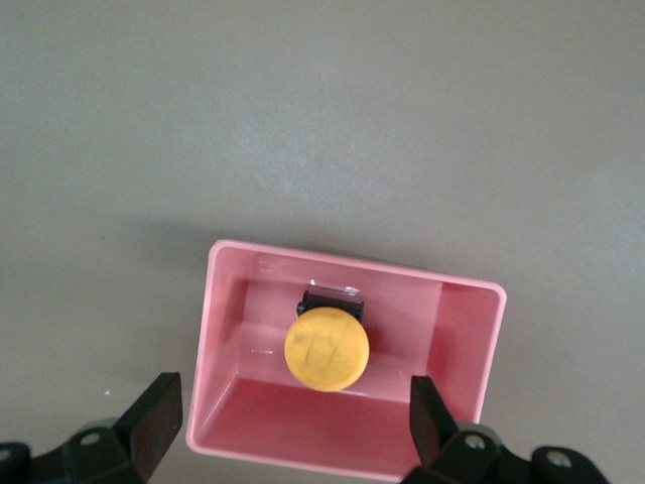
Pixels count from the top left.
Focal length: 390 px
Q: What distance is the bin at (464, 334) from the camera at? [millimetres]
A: 222
